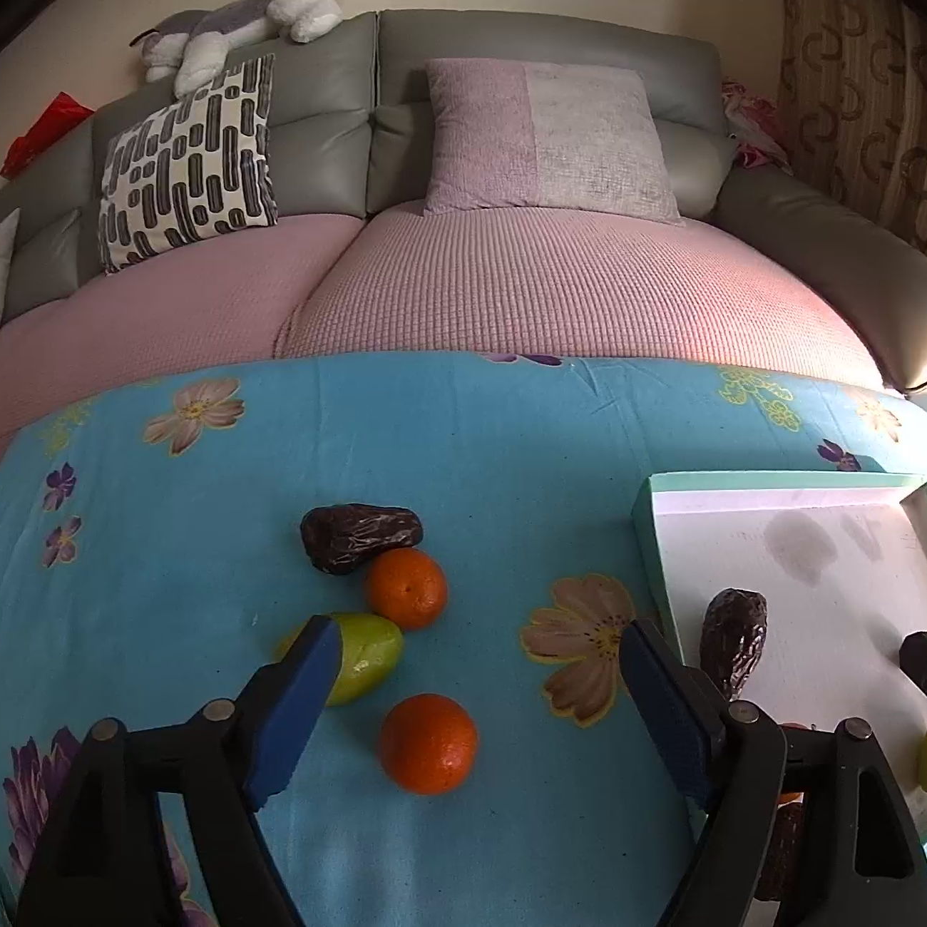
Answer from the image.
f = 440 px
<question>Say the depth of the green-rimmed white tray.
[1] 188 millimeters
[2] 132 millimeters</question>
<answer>[1]</answer>
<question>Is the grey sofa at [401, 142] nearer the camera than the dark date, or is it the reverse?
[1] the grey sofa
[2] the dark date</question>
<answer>[2]</answer>
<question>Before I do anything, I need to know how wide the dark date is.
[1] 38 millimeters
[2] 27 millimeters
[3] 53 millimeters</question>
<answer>[2]</answer>
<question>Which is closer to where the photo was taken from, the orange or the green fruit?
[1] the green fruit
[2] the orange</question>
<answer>[2]</answer>
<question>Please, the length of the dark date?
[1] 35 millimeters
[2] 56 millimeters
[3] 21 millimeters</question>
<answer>[2]</answer>
